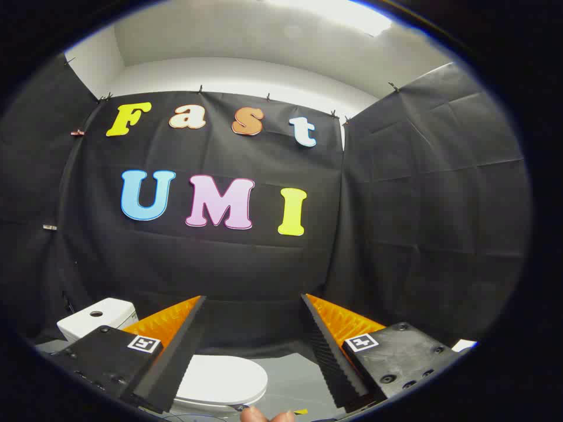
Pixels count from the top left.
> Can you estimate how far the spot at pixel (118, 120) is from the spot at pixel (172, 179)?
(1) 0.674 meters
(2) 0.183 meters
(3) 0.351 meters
(1)
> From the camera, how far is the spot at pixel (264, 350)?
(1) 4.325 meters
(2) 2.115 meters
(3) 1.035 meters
(3)
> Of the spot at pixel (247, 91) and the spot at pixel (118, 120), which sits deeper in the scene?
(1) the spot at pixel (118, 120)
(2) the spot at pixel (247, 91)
(2)
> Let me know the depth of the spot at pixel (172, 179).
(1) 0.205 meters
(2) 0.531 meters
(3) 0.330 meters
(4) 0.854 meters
(4)
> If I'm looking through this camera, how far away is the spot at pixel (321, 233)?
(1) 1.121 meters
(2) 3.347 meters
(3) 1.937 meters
(1)
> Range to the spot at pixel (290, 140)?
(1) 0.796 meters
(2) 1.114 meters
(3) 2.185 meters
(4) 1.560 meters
(2)
